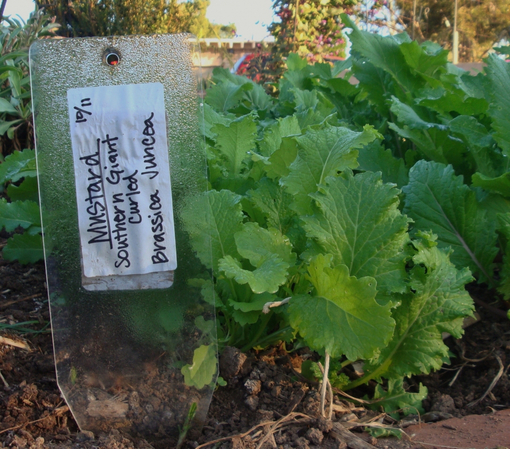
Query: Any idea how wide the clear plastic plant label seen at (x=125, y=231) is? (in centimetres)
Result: About 9.0 cm
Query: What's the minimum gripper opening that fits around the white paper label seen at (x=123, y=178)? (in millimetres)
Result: About 49 mm
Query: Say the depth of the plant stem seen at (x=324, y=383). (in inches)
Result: About 15.6 in
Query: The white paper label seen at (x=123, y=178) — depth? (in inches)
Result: About 14.8 in
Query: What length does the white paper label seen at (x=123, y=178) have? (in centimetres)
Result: About 9.9 cm
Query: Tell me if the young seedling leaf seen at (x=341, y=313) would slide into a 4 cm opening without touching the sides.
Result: No
